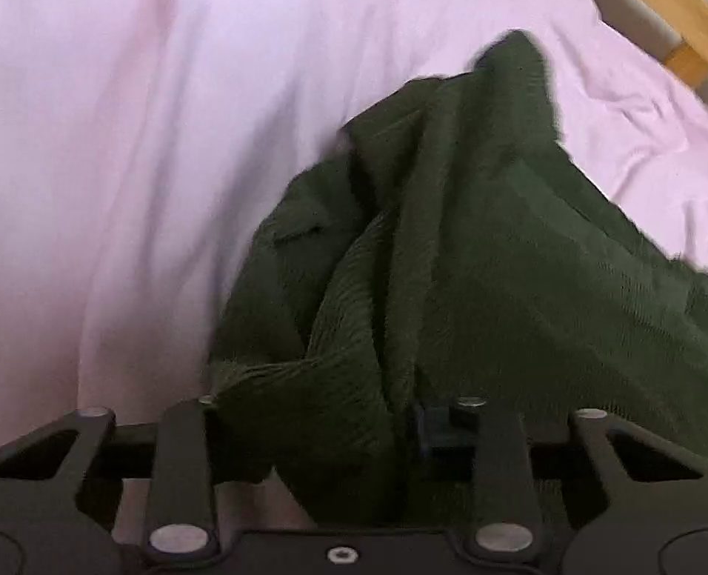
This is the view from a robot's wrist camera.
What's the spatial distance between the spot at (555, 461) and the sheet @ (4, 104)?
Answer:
0.161 metres
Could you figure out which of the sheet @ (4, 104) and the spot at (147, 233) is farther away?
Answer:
the spot at (147, 233)
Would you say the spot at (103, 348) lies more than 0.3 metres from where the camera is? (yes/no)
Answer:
no
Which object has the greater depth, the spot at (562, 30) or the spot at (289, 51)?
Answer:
the spot at (562, 30)
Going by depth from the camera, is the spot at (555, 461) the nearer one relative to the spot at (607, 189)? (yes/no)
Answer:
yes
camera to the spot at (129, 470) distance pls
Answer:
0.089 metres
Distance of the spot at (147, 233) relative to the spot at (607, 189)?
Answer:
0.362 metres
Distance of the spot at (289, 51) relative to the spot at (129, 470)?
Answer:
0.176 metres
